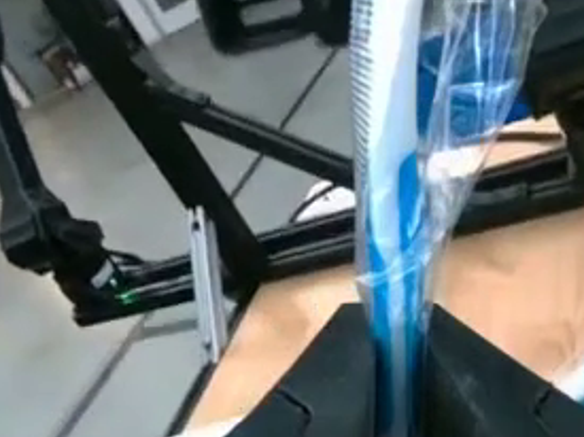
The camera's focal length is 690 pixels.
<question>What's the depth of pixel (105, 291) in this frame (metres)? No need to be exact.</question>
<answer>0.85 metres</answer>
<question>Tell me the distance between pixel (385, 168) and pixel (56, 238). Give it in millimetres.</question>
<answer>774 millimetres</answer>
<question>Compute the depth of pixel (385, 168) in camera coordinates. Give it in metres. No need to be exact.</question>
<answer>0.08 metres</answer>
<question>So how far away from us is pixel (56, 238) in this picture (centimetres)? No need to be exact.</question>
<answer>80 centimetres</answer>
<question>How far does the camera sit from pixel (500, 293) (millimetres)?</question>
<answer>519 millimetres</answer>
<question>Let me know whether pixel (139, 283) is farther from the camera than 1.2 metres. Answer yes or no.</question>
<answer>no</answer>
